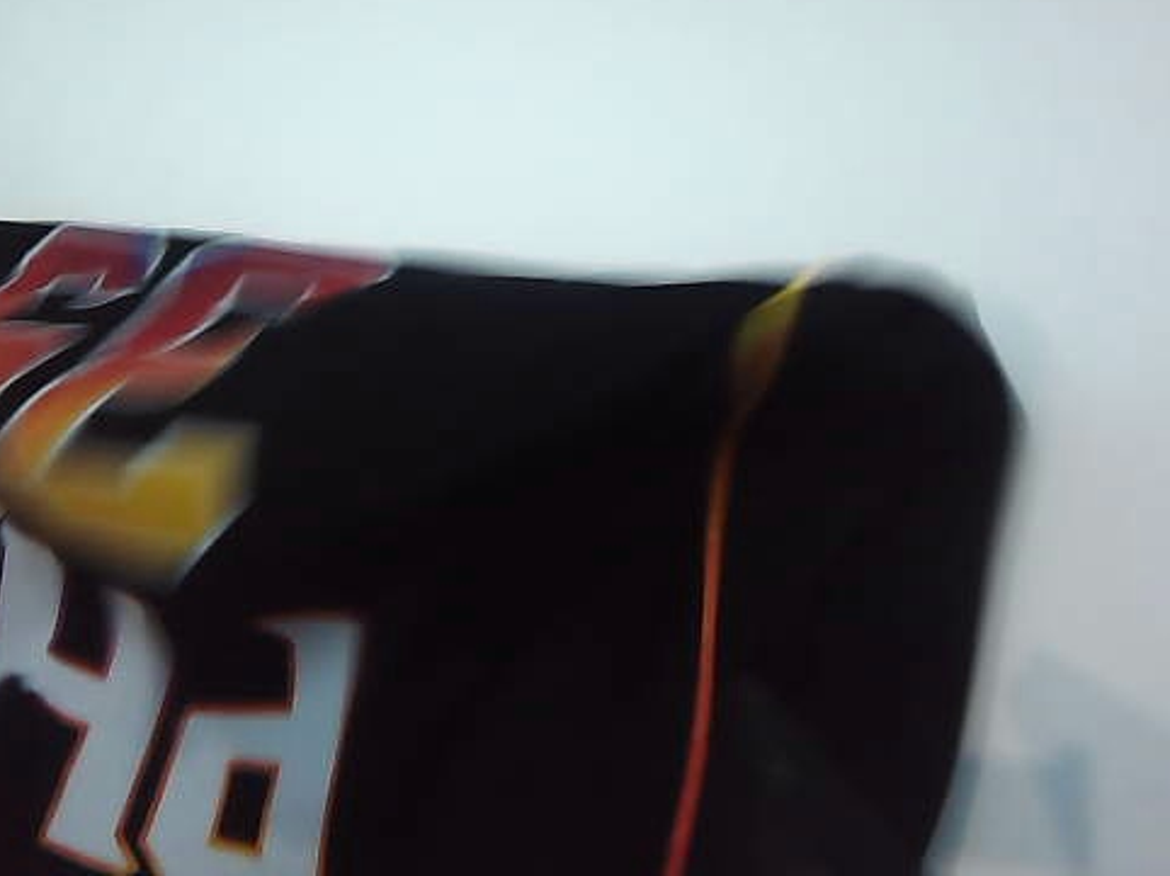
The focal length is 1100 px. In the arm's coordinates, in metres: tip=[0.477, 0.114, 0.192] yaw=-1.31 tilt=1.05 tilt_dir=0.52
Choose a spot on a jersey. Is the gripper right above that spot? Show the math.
Jersey: pixel (501, 539)
Where the gripper would land: (755, 782)
Gap right in the picture ≈ -0.052 m
Gap up in the picture ≈ 0.049 m
Picture right, in the arm's axes = (cos(yaw), sin(yaw)) = (cos(-1.31), sin(-1.31)) = (0.258, -0.966)
Picture up, in the arm's axes = (-sin(yaw), cos(yaw)) = (0.966, 0.258)
Move = gap right × picture right + gap up × picture up = -0.052 × (0.258, -0.966) + 0.049 × (0.966, 0.258) = (0.034, 0.063) m
Goal = tip + move = (0.477, 0.114) + (0.034, 0.063) = (0.511, 0.177) m
Length of the move = √(0.034² + 0.063²) = 0.072 m
Lined up (within 0.02 m)? 0.072 ≥ 0.02, so no
